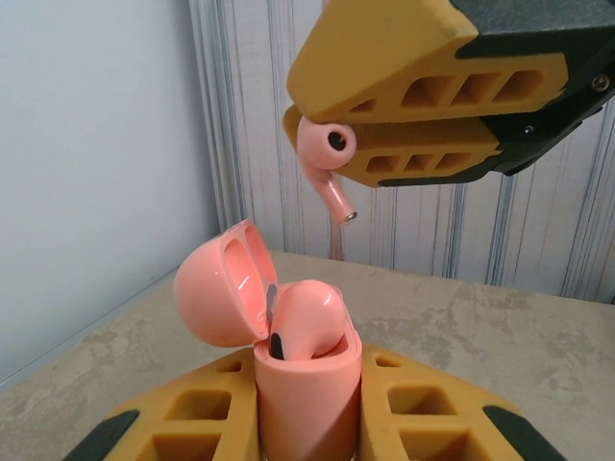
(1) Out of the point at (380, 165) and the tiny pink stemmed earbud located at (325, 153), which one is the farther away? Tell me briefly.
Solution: The point at (380, 165), by depth.
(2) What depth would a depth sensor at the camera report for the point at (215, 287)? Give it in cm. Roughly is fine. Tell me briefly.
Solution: Roughly 7 cm from the viewpoint.
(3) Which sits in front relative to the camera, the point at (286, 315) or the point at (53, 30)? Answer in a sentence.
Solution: The point at (286, 315) sits closer.
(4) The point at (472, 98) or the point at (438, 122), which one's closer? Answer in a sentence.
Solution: The point at (472, 98) sits closer.
